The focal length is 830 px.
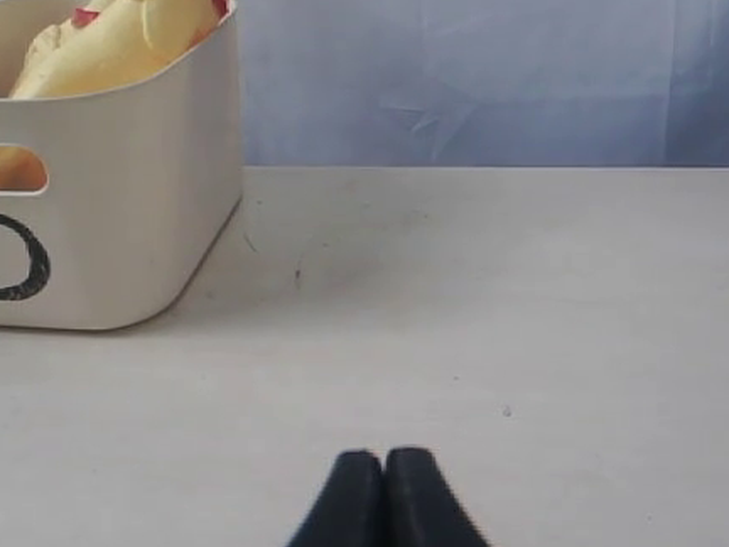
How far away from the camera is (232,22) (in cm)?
55.4

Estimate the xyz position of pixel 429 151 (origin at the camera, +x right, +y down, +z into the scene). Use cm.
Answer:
(6.4, -12.0, 81.2)

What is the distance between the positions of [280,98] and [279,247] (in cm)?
26.7

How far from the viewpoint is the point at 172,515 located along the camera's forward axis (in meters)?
0.37

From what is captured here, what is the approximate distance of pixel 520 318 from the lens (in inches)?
19.58

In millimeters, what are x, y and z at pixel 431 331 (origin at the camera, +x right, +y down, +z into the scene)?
(39, 34, 488)

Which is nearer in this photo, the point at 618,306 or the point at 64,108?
the point at 64,108

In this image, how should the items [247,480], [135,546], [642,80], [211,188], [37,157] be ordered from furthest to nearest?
1. [642,80]
2. [211,188]
3. [37,157]
4. [247,480]
5. [135,546]

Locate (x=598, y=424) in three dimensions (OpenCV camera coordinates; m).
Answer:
(0.117, 0.076, 0.413)

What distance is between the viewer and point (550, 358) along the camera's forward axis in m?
0.46

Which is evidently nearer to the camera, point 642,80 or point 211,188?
point 211,188

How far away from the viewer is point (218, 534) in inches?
14.12

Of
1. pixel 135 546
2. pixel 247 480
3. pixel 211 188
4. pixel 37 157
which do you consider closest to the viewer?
pixel 135 546

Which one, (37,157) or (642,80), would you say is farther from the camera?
(642,80)

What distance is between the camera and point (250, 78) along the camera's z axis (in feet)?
2.62

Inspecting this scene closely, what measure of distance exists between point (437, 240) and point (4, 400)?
295 millimetres

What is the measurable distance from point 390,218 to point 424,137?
8.36 inches

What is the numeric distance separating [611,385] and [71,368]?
0.29 metres

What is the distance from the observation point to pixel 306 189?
0.67m

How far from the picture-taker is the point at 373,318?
19.77 inches

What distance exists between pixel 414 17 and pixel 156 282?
38.7cm

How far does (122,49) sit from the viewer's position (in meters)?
0.47

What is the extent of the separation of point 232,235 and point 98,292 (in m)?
0.14
